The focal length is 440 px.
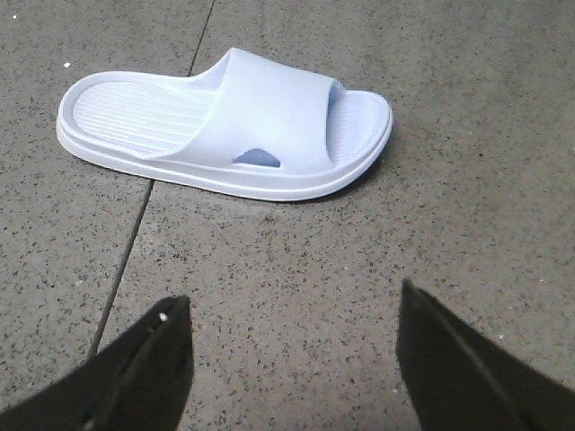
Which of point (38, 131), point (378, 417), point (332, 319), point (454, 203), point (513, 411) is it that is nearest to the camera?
point (513, 411)

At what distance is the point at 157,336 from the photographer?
91 millimetres

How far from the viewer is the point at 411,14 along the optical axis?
1.505 ft

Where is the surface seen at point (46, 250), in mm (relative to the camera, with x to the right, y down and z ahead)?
(-148, 29, 278)

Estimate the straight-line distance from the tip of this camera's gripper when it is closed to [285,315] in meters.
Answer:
0.14

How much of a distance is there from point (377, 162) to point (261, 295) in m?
0.14

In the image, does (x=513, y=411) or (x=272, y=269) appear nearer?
(x=513, y=411)

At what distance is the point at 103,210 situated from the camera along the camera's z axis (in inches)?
11.74

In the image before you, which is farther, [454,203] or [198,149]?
[454,203]

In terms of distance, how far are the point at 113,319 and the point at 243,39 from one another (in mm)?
292

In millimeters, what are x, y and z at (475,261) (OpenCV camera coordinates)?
(119, 35, 277)

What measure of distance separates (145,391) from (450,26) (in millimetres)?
462

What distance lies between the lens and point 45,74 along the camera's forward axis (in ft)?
1.27

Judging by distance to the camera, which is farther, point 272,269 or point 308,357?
point 272,269

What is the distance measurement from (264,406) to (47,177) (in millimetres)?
219

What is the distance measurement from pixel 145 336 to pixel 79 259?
208 mm

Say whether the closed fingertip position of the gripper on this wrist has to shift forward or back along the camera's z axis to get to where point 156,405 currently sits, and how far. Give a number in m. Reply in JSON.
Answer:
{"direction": "back", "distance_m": 0.026}

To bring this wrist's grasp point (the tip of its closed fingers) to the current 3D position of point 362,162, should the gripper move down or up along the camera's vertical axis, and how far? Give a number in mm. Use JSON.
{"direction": "up", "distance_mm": 60}

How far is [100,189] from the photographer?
0.31 m

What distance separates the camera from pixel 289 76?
308 millimetres

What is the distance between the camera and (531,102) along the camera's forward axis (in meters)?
0.37

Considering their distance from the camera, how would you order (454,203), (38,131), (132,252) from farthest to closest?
(38,131) > (454,203) > (132,252)

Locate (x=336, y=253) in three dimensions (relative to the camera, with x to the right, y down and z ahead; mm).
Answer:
(33, 31, 280)

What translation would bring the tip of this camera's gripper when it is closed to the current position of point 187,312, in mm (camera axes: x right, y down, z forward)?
(-27, -5, -5)

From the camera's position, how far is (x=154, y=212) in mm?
298

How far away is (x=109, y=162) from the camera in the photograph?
0.31 meters

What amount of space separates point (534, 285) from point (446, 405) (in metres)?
0.21
